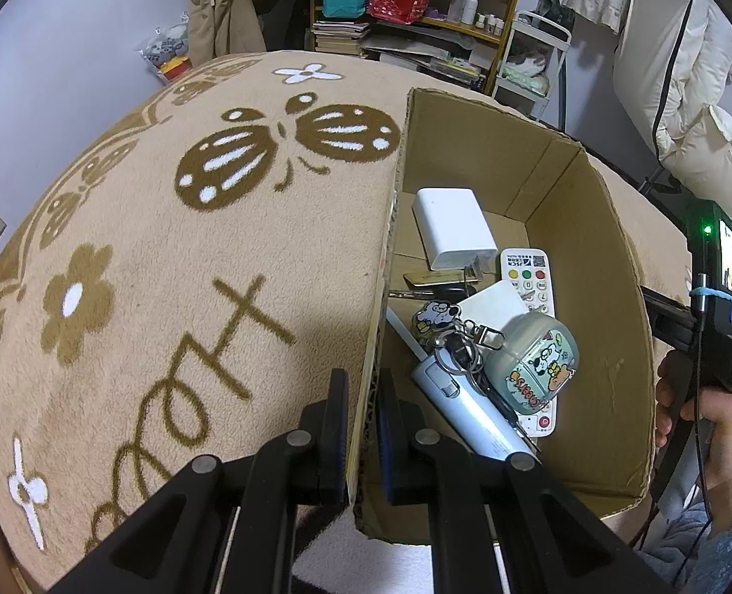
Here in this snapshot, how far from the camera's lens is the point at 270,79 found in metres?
0.356

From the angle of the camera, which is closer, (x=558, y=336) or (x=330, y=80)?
(x=558, y=336)

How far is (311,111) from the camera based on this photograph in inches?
12.21

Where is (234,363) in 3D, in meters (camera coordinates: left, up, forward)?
(0.089, -0.045, 0.192)

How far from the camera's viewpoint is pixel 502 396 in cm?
16.2

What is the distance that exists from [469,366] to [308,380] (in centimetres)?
10.1

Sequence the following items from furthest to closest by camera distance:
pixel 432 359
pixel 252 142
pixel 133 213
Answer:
pixel 252 142
pixel 133 213
pixel 432 359

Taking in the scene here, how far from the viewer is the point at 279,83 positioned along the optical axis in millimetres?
348

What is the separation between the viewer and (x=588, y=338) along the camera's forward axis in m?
0.161

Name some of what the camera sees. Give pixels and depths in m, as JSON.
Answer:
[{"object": "earbud case", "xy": [539, 368], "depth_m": 0.151}]

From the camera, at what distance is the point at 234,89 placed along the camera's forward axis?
340 millimetres

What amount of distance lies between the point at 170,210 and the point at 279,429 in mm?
216

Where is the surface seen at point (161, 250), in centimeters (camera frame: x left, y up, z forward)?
(17.4, 4.0, 21.9)

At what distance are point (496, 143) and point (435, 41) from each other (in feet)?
3.303

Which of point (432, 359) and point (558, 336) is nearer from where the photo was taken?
point (558, 336)

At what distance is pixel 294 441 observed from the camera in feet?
0.250

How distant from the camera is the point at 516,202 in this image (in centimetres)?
24.5

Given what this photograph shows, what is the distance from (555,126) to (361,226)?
136.5 centimetres
